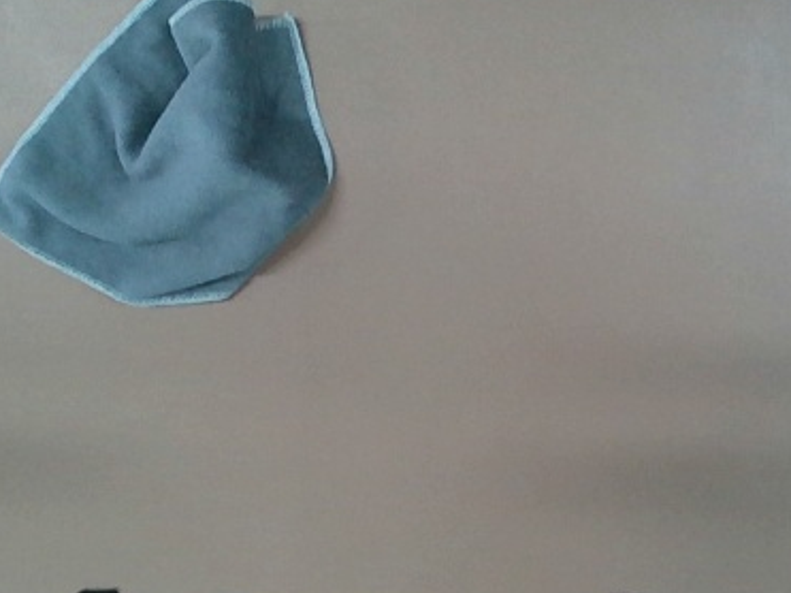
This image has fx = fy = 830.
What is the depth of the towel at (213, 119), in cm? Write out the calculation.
Physical size ≈ 22.9 cm
Edge pixels: (77, 279), (295, 24)
Size in the image = √((295 - 77)² + (279 - 24)²) = 335 px
Distance = focal length · physical size / size in the image = 830 · 22.9 / 335 = 56.7 cm
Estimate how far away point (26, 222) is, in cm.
56.4
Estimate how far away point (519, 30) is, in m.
0.544
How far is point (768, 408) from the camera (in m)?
0.587
